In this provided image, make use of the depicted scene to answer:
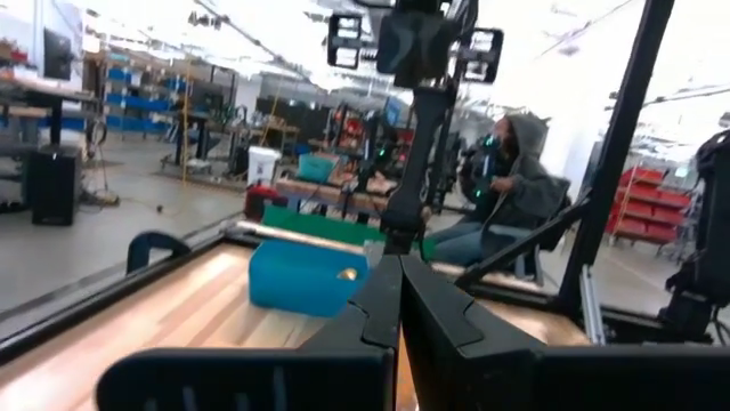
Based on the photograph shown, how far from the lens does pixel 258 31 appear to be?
16.980 ft

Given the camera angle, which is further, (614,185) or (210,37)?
(210,37)

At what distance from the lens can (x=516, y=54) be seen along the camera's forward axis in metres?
4.820

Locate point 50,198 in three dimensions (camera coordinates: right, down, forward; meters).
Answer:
(-2.533, -0.082, 2.921)

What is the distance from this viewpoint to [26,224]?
9.401ft

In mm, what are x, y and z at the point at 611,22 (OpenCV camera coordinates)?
(2897, -2203, 4324)

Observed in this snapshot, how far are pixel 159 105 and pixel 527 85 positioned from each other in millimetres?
5294

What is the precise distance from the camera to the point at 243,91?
17.894ft

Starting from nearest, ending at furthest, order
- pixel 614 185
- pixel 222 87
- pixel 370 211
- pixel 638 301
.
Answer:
1. pixel 614 185
2. pixel 370 211
3. pixel 638 301
4. pixel 222 87

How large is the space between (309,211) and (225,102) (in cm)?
428.9

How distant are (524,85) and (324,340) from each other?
5532 millimetres

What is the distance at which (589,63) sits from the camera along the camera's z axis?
4.702 metres

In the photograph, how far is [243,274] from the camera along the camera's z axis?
0.655 meters

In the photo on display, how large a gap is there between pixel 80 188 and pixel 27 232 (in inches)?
24.52

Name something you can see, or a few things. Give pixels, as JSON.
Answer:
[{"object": "seated person", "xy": [514, 182]}]

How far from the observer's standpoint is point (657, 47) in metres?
0.650

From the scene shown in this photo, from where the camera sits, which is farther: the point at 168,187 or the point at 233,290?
the point at 168,187

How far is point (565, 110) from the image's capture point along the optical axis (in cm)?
485.8
